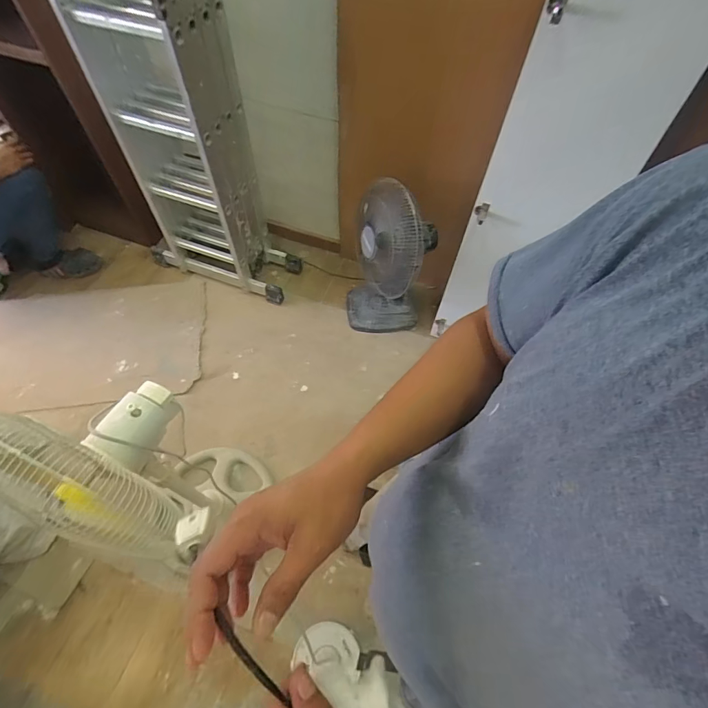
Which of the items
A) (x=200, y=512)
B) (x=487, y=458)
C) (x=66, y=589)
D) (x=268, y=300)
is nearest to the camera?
(x=487, y=458)

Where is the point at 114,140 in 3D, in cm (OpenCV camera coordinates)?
(-80.8, -72.2, 137.9)

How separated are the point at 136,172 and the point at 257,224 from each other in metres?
0.47

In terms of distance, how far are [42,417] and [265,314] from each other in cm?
93.1

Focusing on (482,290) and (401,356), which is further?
(401,356)

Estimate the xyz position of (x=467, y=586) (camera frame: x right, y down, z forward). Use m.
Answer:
(0.080, 0.164, 0.288)

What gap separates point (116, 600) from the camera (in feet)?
4.13

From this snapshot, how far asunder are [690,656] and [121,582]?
1.52 metres

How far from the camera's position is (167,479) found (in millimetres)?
990

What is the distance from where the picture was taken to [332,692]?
0.943 feet

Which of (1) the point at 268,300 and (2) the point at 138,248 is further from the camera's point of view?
(2) the point at 138,248

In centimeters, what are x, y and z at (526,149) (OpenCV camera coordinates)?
(50.4, -59.6, 119.2)

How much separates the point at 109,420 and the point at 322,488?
66.4 cm

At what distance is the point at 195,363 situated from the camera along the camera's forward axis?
1686 millimetres

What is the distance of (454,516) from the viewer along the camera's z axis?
0.33 meters

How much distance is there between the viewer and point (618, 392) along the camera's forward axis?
21.6cm

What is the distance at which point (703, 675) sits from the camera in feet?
0.54

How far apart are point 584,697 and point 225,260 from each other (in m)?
1.78

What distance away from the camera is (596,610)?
20.8 cm

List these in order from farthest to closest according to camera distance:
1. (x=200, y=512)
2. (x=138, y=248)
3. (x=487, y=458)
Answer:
(x=138, y=248)
(x=200, y=512)
(x=487, y=458)

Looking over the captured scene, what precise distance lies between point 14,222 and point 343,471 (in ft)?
6.93

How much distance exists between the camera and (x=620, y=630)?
195 mm

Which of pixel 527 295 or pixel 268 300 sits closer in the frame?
pixel 527 295
